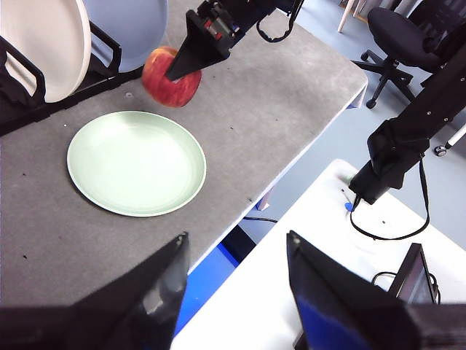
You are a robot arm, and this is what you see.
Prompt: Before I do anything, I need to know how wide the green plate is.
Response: 7.8 inches

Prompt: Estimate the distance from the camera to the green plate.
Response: 20.2 inches

